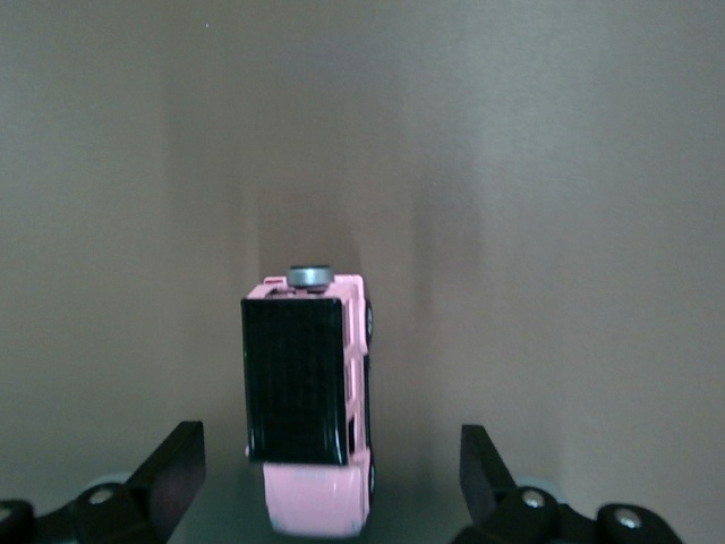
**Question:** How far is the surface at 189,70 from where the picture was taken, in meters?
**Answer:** 0.229 meters.

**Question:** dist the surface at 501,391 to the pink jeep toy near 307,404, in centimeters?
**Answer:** 10.3 centimeters.

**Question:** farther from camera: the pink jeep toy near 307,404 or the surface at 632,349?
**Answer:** The surface at 632,349.

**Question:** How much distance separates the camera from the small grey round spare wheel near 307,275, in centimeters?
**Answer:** 18.3 centimeters.

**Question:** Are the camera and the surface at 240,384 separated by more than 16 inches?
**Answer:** Nope.

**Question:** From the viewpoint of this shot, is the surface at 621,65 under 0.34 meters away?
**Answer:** Yep.

